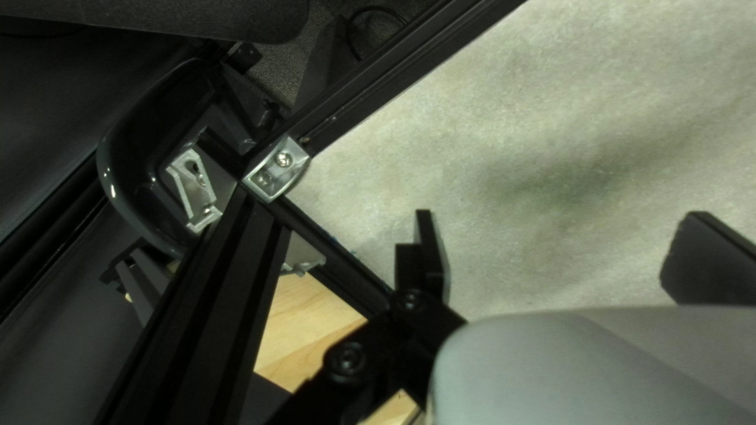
Teleop here, how wide is the silver bracket at (x=271, y=176) so I can set the jaws? Roughly is fine.
Answer: roughly 2 cm
What is the real-world size of the silver bracket at (x=271, y=176) at its longest? Roughly is fine.
Answer: roughly 3 cm
